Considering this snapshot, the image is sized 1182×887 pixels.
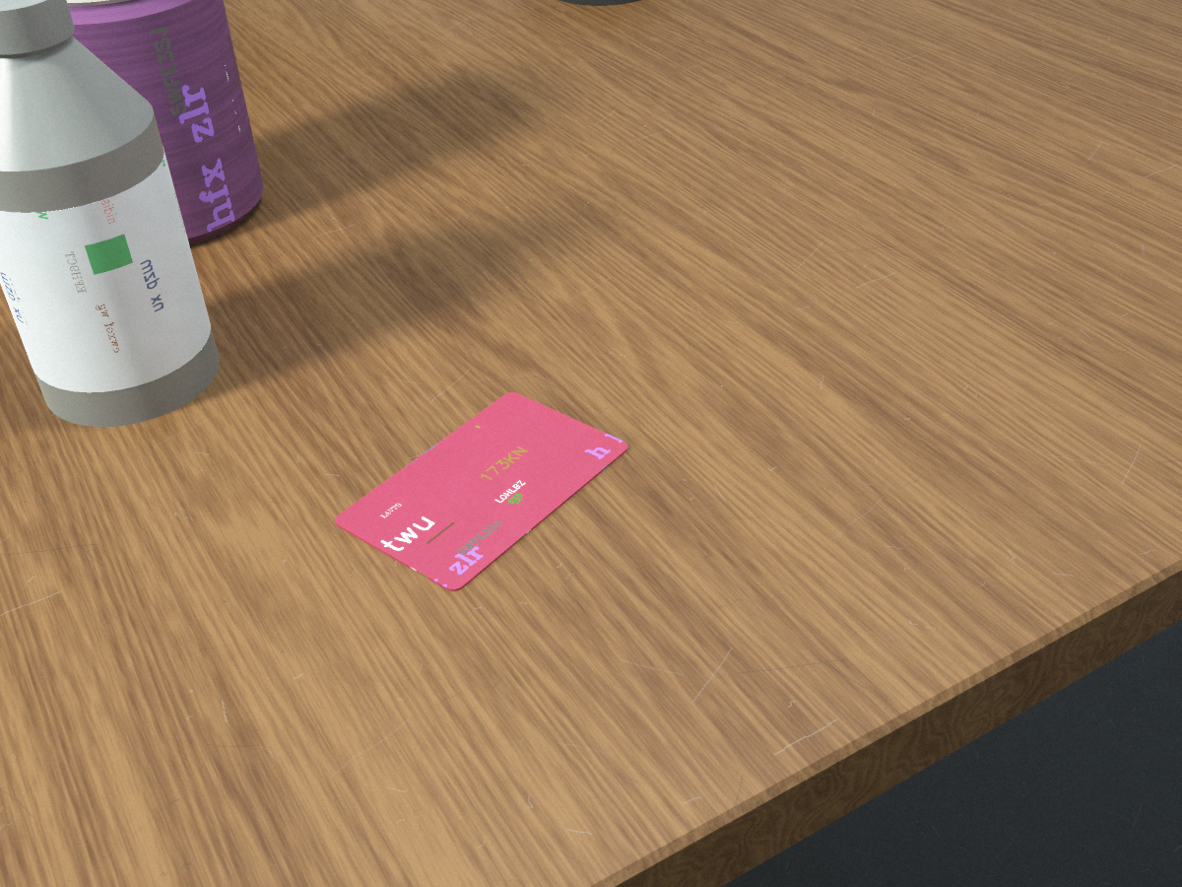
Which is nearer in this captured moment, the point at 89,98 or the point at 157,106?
the point at 89,98

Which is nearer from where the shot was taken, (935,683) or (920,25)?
(935,683)

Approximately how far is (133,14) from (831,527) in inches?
12.78

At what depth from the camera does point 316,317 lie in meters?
0.501

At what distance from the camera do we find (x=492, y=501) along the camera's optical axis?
1.342ft

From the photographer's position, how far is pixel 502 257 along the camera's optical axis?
1.745ft

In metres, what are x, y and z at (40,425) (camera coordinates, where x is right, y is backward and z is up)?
(-0.194, -0.453, 0.006)

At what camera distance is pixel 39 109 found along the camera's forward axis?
1.277 ft

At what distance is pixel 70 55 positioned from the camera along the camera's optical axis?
0.396 m

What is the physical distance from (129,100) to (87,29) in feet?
0.319

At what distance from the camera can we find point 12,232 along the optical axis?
0.404 metres

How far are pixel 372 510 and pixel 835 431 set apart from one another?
156 millimetres

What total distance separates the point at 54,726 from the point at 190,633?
0.144 ft

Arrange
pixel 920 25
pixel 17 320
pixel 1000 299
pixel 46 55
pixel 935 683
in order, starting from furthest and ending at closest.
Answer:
1. pixel 920 25
2. pixel 1000 299
3. pixel 17 320
4. pixel 46 55
5. pixel 935 683

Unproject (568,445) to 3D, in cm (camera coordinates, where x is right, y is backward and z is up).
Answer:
(-0.7, -43.0, -0.1)

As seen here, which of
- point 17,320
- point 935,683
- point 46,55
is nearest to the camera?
point 935,683

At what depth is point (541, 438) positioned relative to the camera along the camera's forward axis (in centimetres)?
43.4

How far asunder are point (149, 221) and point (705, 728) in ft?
0.799

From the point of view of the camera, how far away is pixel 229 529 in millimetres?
405

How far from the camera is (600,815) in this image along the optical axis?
0.315 m

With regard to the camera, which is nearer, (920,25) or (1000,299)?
(1000,299)

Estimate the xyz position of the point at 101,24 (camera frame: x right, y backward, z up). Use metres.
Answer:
(-0.184, -0.484, 0.158)

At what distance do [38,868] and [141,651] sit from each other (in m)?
0.070
